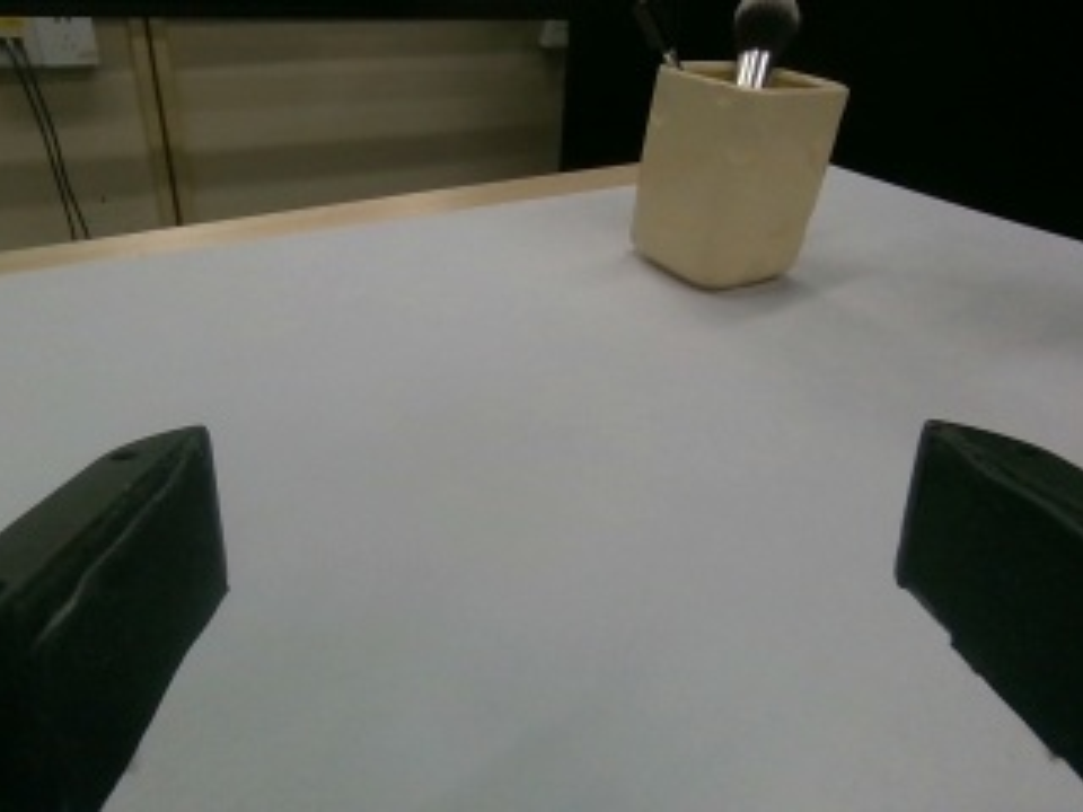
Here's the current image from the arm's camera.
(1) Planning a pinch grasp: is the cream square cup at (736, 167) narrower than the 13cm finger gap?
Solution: Yes.
